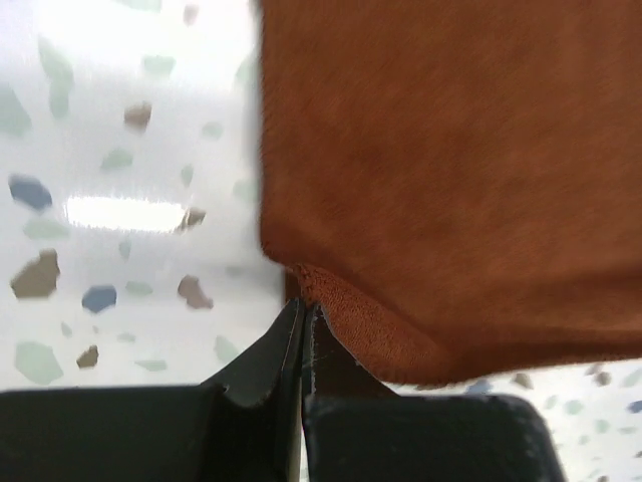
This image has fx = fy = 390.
- farther item, the spot at (x=62, y=382) vs the spot at (x=604, y=421): The spot at (x=604, y=421).
- sensor-to-spot at (x=384, y=175) distance: 168 mm.
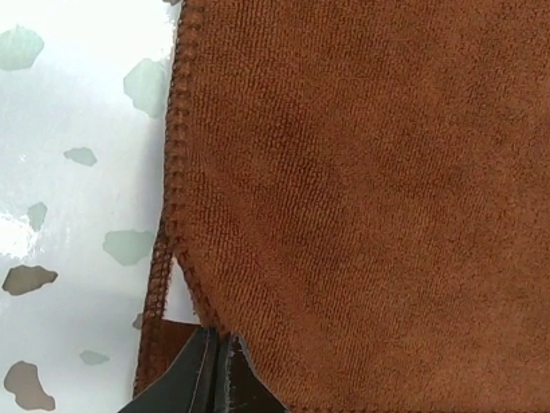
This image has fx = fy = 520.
- farther item, the spot at (x=89, y=130) vs the spot at (x=360, y=347): The spot at (x=360, y=347).
- sensor-to-spot at (x=75, y=20) distance: 140 mm.
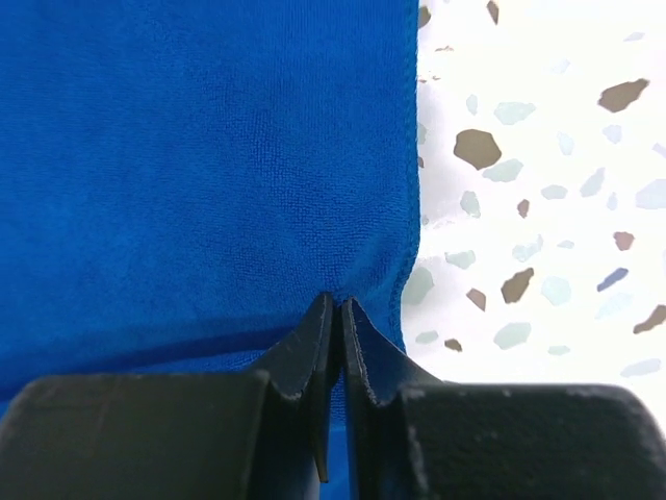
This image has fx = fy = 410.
- sensor-to-spot at (x=433, y=248) distance: 194 mm.
